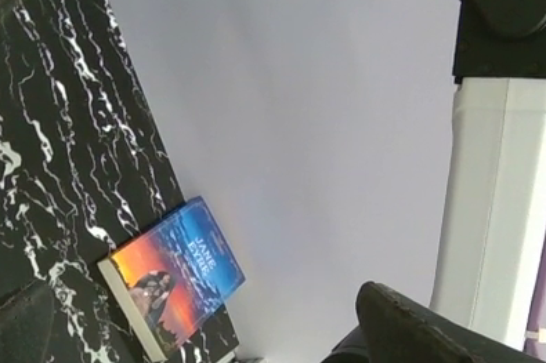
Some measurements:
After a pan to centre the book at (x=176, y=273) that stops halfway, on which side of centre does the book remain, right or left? left
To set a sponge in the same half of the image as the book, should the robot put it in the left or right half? left
